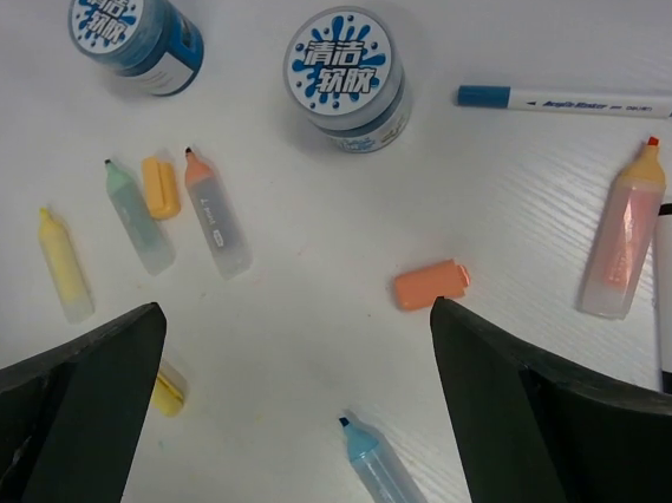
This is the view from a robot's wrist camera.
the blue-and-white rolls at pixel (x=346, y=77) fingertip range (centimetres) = 15.1
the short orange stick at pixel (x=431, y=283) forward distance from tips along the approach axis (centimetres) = 8.3
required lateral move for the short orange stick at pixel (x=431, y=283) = right
